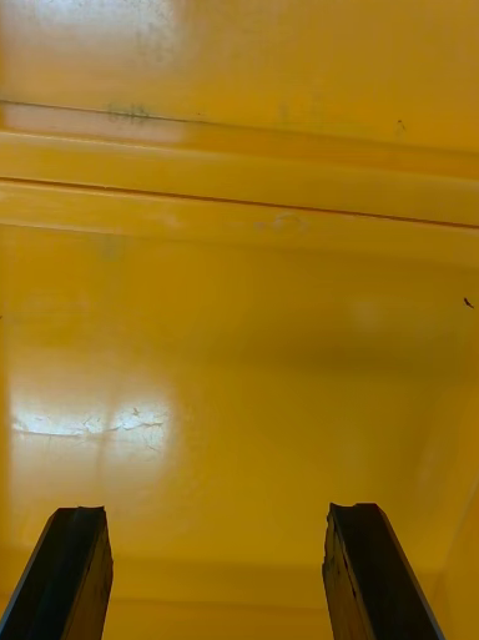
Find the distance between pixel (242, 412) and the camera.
Roughly 10.9 inches
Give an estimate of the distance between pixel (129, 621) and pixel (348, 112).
Roughly 13.2 inches
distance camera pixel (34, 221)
Roughly 6.3 inches
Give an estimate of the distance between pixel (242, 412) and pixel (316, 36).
Roughly 7.4 inches
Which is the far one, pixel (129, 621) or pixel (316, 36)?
Pixel (129, 621)
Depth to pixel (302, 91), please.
Roughly 8.1 inches
